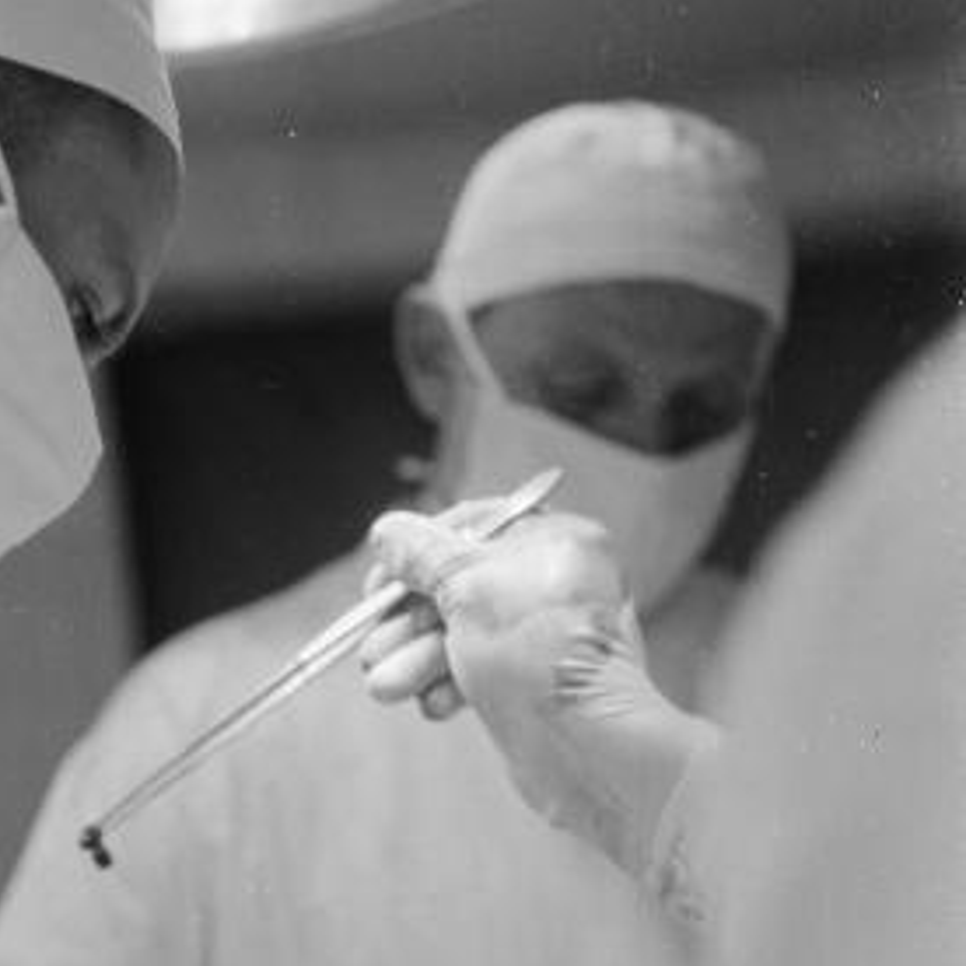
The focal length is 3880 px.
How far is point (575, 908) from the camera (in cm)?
154.9
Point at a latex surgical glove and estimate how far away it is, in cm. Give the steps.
Position in the image: (544, 673)
Edges: (404, 512), (680, 887)
Span in the image = sqrt((680 - 404)**2 + (887 - 512)**2) = 466 px
Real span ~ 18.6 cm
Distance from the camera = focal length * real span / span in the image = 3880 * 18.6 / 466 = 154.9 cm
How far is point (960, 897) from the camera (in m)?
1.246
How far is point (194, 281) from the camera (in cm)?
162.7
